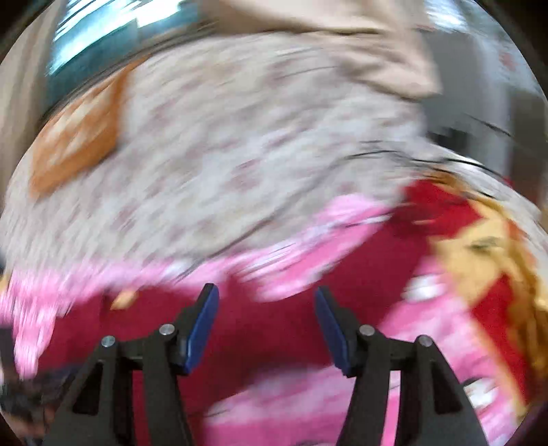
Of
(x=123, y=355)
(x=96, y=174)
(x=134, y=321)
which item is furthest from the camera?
(x=96, y=174)

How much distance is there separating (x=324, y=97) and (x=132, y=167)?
430 mm

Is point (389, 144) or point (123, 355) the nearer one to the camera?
point (123, 355)

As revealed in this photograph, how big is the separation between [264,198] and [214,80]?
0.889 feet

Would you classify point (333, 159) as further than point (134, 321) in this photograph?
Yes

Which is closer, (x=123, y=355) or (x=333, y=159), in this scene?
(x=123, y=355)

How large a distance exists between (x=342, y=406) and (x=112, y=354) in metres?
0.179

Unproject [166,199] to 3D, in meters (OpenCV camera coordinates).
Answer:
(-0.185, -0.066, 0.362)

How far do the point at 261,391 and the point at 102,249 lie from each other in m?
0.397

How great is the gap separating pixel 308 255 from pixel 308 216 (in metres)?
0.070

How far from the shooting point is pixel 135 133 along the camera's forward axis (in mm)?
338

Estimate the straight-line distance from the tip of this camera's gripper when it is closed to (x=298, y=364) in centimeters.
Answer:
10.9

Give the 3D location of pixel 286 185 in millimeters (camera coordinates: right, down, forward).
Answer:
(39, -85, 359)

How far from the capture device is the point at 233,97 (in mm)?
347

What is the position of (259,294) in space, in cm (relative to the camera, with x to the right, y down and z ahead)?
(-0.7, 8.7, 29.7)

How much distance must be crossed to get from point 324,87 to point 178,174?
0.356 m

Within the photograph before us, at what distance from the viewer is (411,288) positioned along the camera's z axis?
0.577ft

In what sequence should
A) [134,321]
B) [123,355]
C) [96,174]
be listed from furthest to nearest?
[96,174] > [134,321] > [123,355]

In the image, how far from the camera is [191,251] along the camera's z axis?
337 mm

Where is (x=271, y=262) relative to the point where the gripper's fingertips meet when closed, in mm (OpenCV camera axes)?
(10, 9, 200)

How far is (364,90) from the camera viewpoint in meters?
0.366

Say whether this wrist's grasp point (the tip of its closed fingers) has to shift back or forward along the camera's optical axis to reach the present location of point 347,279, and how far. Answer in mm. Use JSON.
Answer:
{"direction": "forward", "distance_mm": 105}

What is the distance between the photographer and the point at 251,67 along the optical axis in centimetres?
33.2

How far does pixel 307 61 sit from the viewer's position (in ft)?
1.104

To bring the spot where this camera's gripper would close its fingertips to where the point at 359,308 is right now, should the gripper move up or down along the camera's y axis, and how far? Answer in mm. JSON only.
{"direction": "down", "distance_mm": 45}

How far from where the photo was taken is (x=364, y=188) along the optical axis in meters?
0.363

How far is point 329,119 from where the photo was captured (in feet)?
1.213
